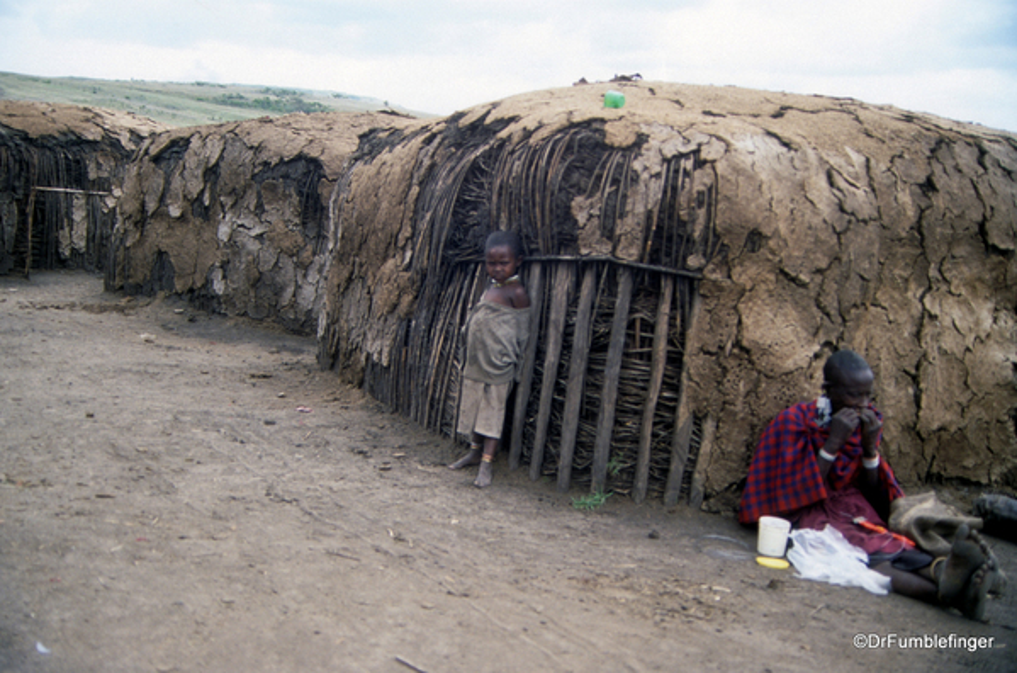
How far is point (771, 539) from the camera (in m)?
3.469
